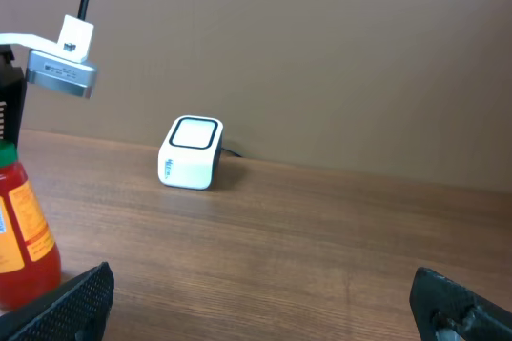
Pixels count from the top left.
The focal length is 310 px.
Relative to the hand, does the bottle fall on the left or right?
left
Teleop check — nudging the hand 0.06m forward, would it still be short of the bottle? Reply YES or NO.
YES
